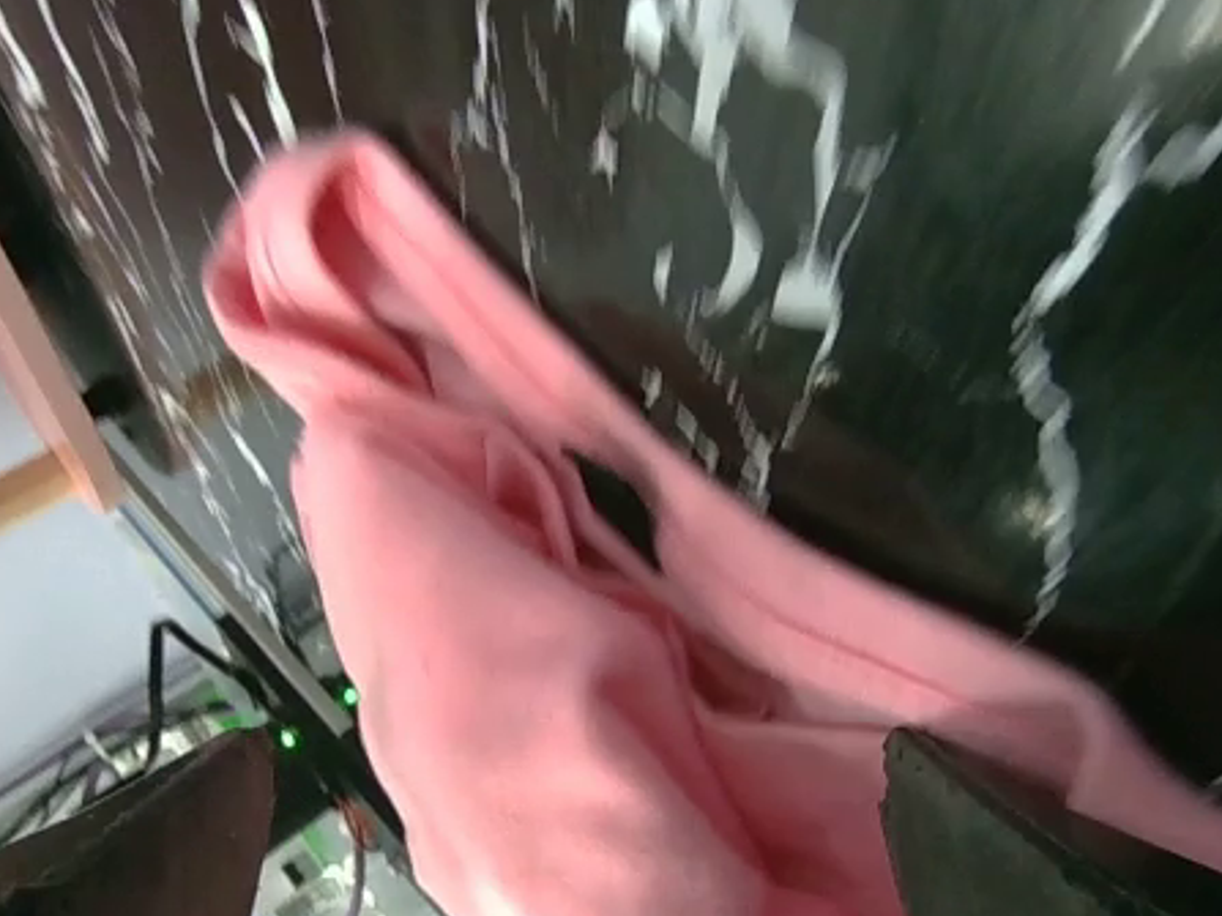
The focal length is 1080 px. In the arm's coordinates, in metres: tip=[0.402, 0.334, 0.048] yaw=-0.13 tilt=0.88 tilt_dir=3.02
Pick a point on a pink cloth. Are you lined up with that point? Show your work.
Pink cloth: pixel (632, 756)
Where the gripper would land if lowered straight down: (594, 725)
Offset right in the image ≈ 0.006 m
Offset up in the image ≈ -0.002 m
Image right, in the arm's axes = (cos(yaw), sin(yaw)) = (cos(-0.13), sin(-0.13)) = (0.992, -0.130)
Image up, in the arm's axes = (-sin(yaw), cos(yaw)) = (0.130, 0.992)
Move = offset right × image right + offset up × image up = 0.006 × (0.992, -0.130) + (-0.002) × (0.130, 0.992) = (0.006, -0.003) m
New position = tip + move = (0.402, 0.334) + (0.006, -0.003) = (0.408, 0.331) m
Distance to move = √(0.006² + (-0.003)²) = 0.007 m
Lined up (within 0.02 m)? 0.007 < 0.02, so yes
